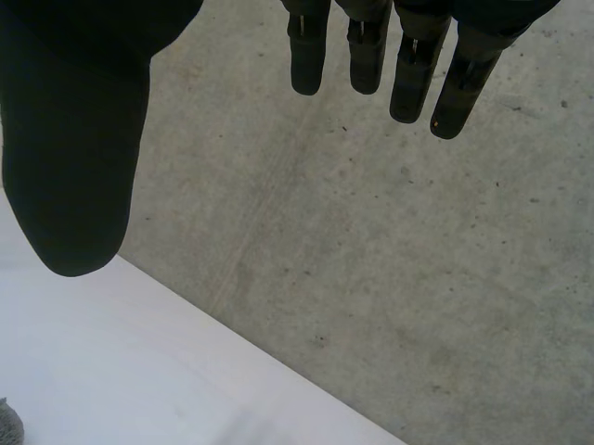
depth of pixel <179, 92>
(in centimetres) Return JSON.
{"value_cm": 73.1}
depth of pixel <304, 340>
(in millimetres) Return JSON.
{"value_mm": 651}
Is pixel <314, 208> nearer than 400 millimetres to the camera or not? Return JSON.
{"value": false}
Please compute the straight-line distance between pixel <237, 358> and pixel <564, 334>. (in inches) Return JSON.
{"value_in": 20.0}
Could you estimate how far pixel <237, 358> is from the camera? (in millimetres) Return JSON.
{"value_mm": 607}
